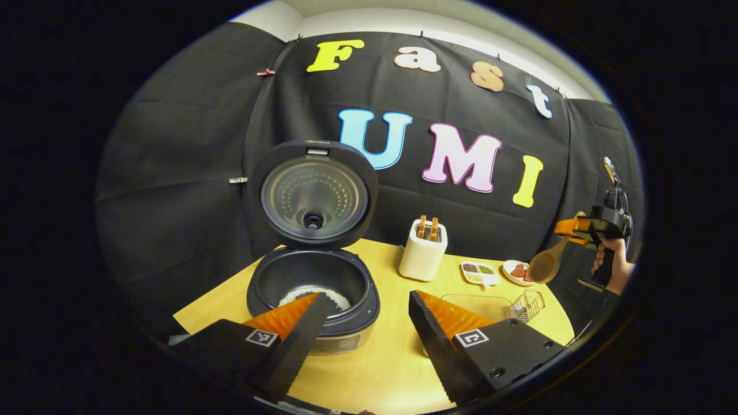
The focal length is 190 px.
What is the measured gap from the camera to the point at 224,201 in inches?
27.95

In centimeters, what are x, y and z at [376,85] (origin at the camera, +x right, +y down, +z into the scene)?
(2.9, -67.8, 68.6)

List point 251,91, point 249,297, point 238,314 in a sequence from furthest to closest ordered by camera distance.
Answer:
point 251,91
point 238,314
point 249,297

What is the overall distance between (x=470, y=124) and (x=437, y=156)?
0.822 ft

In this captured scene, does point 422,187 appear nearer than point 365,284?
No

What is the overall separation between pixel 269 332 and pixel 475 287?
667mm

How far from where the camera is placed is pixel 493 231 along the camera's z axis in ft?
2.458

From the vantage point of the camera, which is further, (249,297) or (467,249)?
(467,249)

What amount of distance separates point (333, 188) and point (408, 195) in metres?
0.516

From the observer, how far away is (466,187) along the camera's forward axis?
0.739 m

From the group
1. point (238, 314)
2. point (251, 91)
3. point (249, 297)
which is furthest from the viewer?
point (251, 91)

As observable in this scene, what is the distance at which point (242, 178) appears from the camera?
2.571ft

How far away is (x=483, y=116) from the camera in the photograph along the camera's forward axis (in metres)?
0.631

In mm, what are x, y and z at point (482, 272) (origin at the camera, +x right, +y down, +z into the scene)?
(440, 276, 588)

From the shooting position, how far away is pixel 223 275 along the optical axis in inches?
28.08

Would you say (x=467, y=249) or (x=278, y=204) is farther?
(x=467, y=249)

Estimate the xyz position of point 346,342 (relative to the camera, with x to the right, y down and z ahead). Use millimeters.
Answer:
(-36, 227, 211)

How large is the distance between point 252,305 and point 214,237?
2.449 ft

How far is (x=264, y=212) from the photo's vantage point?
0.329 metres

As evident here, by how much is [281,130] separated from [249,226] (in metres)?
0.617

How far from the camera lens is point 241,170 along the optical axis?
78.1 centimetres

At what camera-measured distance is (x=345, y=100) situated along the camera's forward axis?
2.393ft

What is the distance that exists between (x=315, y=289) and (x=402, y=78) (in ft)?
3.323
